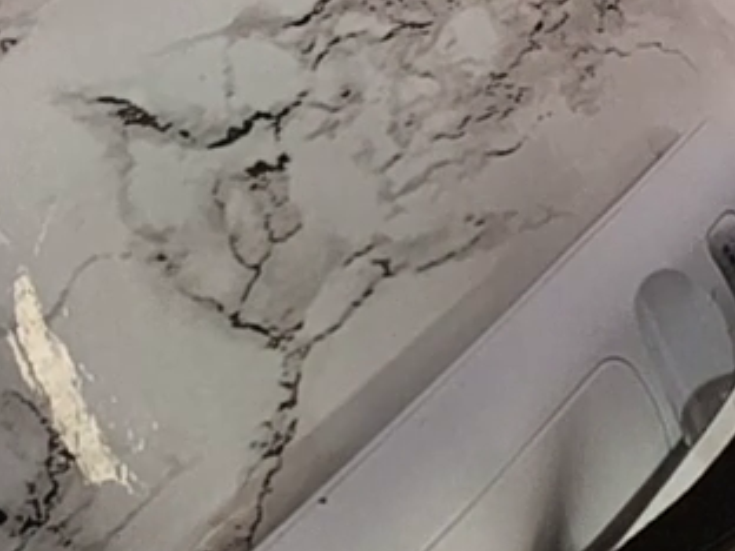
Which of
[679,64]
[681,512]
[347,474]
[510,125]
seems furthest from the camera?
[679,64]

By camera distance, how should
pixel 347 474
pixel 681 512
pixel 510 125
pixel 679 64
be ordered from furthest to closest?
1. pixel 679 64
2. pixel 510 125
3. pixel 347 474
4. pixel 681 512

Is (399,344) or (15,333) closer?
(15,333)

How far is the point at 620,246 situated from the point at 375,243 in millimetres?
41

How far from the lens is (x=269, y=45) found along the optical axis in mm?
115

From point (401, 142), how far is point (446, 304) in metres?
0.027

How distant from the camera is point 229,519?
110 mm

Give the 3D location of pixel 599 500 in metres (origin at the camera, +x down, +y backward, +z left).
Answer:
(0.034, -0.113, -0.035)

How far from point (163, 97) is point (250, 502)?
0.193 feet

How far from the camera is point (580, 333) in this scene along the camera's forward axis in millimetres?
119

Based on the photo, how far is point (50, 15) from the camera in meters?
0.099

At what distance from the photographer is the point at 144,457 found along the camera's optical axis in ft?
0.341

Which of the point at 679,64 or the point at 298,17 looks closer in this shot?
the point at 298,17

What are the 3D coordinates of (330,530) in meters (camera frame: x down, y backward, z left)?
(0.035, -0.104, 0.005)

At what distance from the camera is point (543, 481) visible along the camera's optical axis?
4.29 inches

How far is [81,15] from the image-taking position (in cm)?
10.1

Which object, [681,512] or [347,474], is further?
[347,474]

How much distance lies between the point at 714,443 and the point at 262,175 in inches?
4.70

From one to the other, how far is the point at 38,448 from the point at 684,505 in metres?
0.083

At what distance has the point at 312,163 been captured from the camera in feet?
0.385

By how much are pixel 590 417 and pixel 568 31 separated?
0.244 ft

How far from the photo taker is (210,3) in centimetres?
11.0

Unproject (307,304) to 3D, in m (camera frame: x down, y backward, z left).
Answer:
(0.004, -0.117, 0.009)
